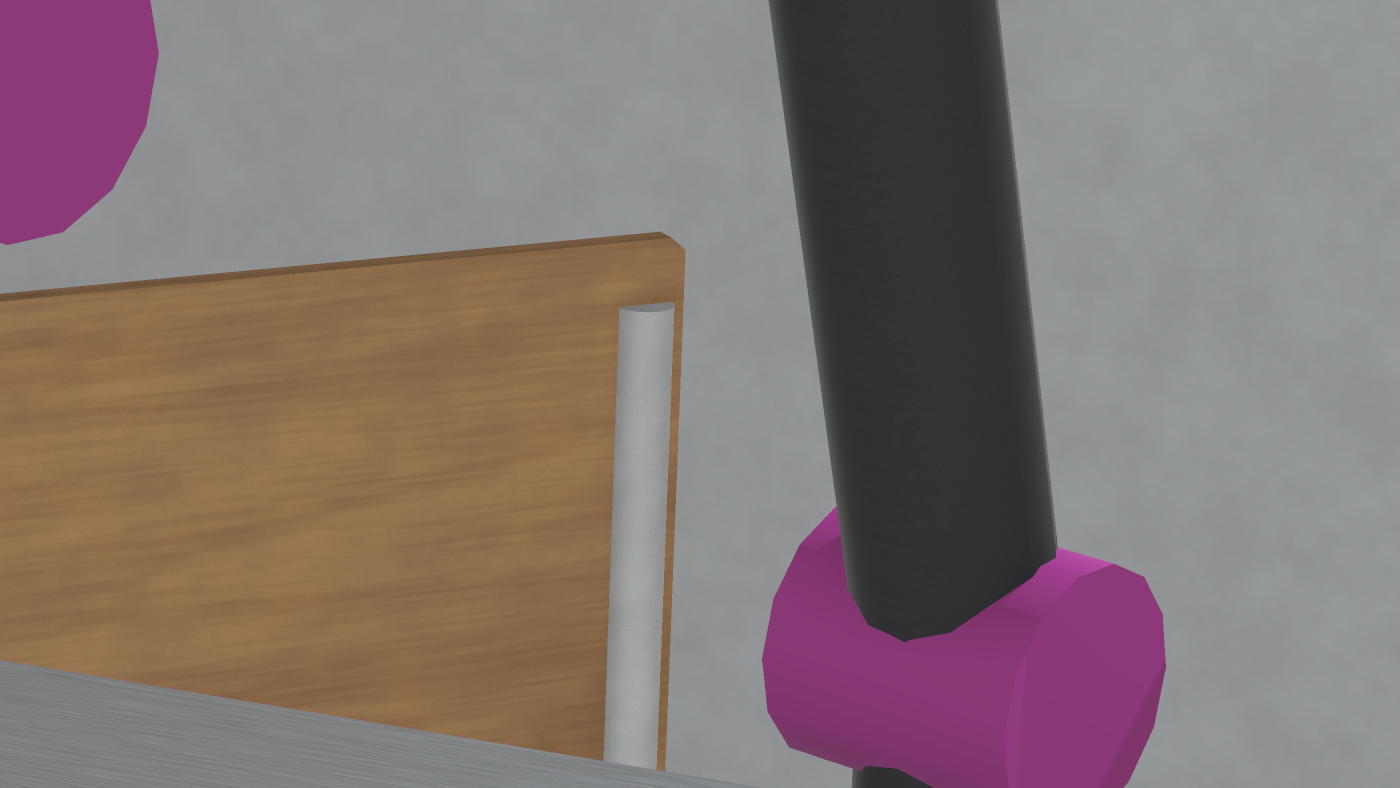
Please estimate how far the surface at (x=1301, y=84) lies from the surface at (x=777, y=707). Measure in metres. Just the number. Answer: 2.41
The surface at (x=777, y=707) or the surface at (x=1364, y=593), farther from camera? Answer: surface at (x=1364, y=593)
Which is nearer to us in this shot, the surface at (x=1055, y=493) or the surface at (x=641, y=634)? Answer: surface at (x=641, y=634)
Estimate, in the real 3D scene, the distance from the surface at (x=654, y=139) to the surface at (x=641, y=634). Measure in metres. Just the number. Answer: 1.29
